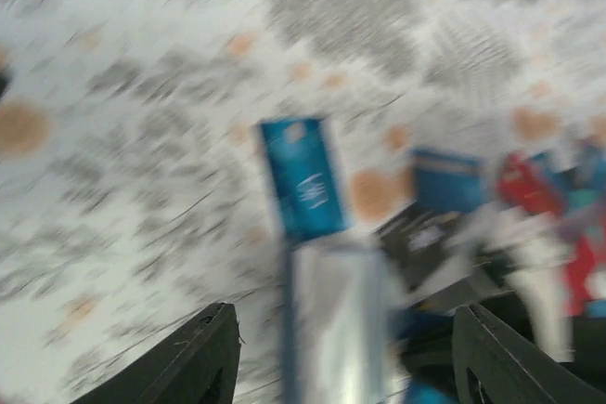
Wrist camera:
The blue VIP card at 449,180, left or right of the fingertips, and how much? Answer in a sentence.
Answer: The left/right displacement of the blue VIP card at 449,180 relative to the tool tip is 8.8 centimeters right.
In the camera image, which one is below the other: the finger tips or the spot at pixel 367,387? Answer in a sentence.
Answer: The spot at pixel 367,387 appears below the finger tips in the camera image.
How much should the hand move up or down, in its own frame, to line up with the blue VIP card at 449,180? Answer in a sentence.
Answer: For the arm to point straight at the blue VIP card at 449,180, its up/down shift in the tool frame is 7.5 centimeters down.
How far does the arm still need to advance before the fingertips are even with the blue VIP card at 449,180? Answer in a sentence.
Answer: Only counting the approach direction, the blue VIP card at 449,180 is forward of the fingertip plane by 24.2 centimeters.
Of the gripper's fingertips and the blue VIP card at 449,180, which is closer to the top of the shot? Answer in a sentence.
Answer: The blue VIP card at 449,180 is nearer the top of the shot than the gripper's fingertips.
